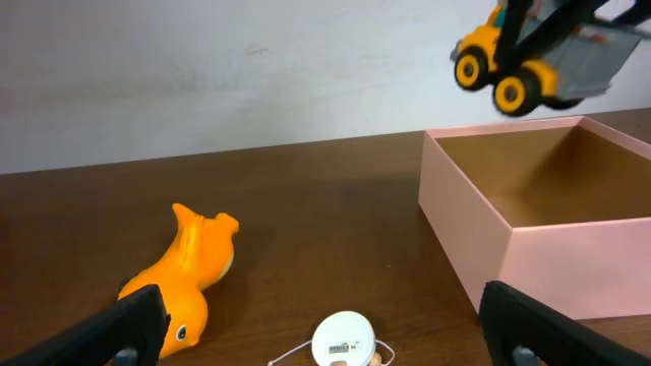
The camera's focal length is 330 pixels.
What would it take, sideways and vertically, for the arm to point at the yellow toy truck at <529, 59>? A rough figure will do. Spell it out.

Right: thirteen centimetres / up: five centimetres.

